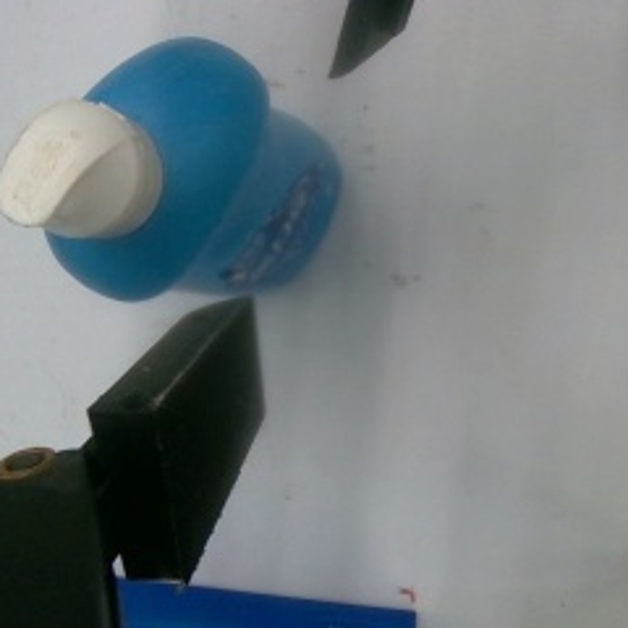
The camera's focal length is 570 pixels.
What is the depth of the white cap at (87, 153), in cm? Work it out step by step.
True span ~ 3.2 cm
Opposite edges: (64, 236), (101, 106)
Apparent span = sqrt((101 - 64)**2 + (236 - 106)**2) = 135 px
Distance from the camera = focal length * true span / apparent span = 570 * 3.2 / 135 = 13.5 cm
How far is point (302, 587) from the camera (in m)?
0.340
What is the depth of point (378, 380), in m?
0.326
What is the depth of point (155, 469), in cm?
7.1
